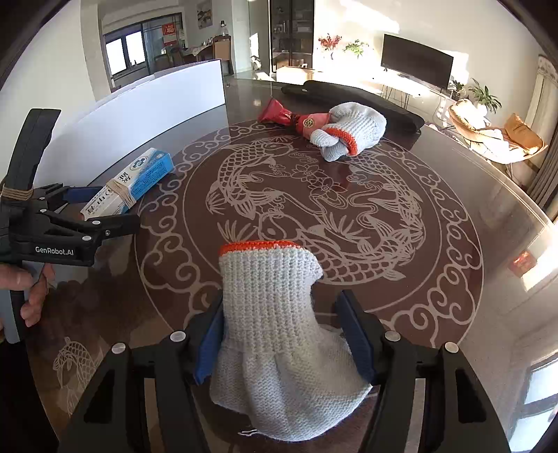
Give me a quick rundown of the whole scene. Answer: A dark, glossy table with an ornate circular pattern has a few small items on it, including whitish knitted pieces with orange-red edging and something red. A hand holds a black device at the left, and black gripper fingers reach in from the bottom. Behind the table is a bright room with a dark screen, plants and a chair.
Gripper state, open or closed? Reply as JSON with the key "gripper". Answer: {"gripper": "open"}
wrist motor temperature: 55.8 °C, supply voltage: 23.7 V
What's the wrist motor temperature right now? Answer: 55.8 °C
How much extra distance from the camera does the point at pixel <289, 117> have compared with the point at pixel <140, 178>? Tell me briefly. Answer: Close to 0.076 metres.
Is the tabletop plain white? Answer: No, the tabletop is dark with a decorative pattern.
